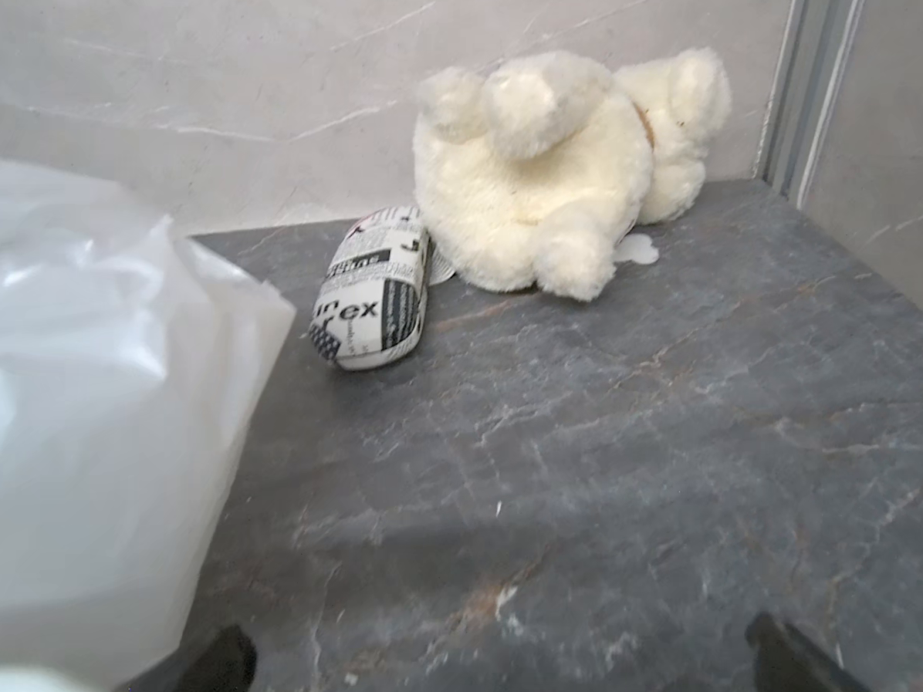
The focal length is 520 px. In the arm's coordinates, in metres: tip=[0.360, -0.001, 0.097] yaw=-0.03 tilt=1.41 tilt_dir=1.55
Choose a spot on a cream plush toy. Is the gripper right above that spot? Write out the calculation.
Cream plush toy: at (539, 178)
Where the gripper would land: below the picture
Error right in the picture ~ 0.016 m
Error up in the picture ~ 0.260 m
Picture right, in the arm's axes = (cos(yaw), sin(yaw)) = (cos(-0.03), sin(-0.03)) = (1.000, -0.030)
Picture up, in the arm's axes = (-sin(yaw), cos(yaw)) = (0.030, 1.000)
Move = error right * picture right + error up * picture up = 0.016 * (1.000, -0.030) + 0.260 * (0.030, 1.000) = (0.024, 0.260) m
New position = tip + move = (0.360, -0.001) + (0.024, 0.260) = (0.384, 0.259) m
Length of the move = sqrt(0.024**2 + 0.260**2) = 0.261 m
Lined up (within 0.02 m)? 0.261 >= 0.02, so no
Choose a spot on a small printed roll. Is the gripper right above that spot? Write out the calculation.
Small printed roll: at (370, 300)
Where the gripper would land: below the picture
Error right in the picture ~ -0.080 m
Error up in the picture ~ 0.196 m
Picture right, in the arm's axes = (cos(yaw), sin(yaw)) = (cos(-0.03), sin(-0.03)) = (1.000, -0.030)
Picture up, in the arm's axes = (-sin(yaw), cos(yaw)) = (0.030, 1.000)
Move = error right * picture right + error up * picture up = -0.080 * (1.000, -0.030) + 0.196 * (0.030, 1.000) = (-0.074, 0.198) m
New position = tip + move = (0.360, -0.001) + (-0.074, 0.198) = (0.286, 0.197) m
Length of the move = sqrt((-0.074)**2 + 0.198**2) = 0.211 m
Lined up (within 0.02 m)? 0.211 >= 0.02, so no
